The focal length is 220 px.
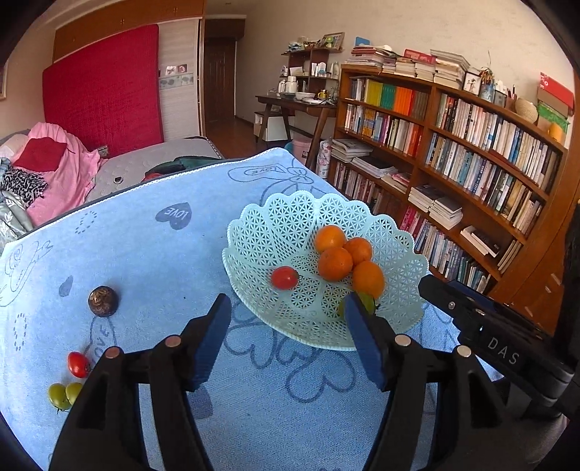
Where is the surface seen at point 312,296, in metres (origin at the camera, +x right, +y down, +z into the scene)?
(0.026, 0.060, 0.230)

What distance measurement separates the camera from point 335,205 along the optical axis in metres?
0.301

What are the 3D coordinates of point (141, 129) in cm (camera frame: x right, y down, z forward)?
(-184.8, -139.8, 212.7)

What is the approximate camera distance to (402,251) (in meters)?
0.248

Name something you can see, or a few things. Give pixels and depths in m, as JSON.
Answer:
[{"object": "blue cloth", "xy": [173, 215], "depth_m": 0.328}]

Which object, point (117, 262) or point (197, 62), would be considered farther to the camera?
point (197, 62)

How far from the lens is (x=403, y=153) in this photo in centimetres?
123.9

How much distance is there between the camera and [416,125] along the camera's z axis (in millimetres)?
1092

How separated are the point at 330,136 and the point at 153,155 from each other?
5.232 ft

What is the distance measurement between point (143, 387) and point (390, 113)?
5.413 ft

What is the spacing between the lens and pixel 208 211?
1.099 ft

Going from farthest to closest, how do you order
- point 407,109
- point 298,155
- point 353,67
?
point 298,155, point 353,67, point 407,109

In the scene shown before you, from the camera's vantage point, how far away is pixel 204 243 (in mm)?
285

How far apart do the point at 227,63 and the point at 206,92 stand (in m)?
0.895

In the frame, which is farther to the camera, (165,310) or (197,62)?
(197,62)

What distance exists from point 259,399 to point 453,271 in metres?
1.449

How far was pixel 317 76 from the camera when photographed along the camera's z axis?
1.718m

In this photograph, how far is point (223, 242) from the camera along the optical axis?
28.8 centimetres
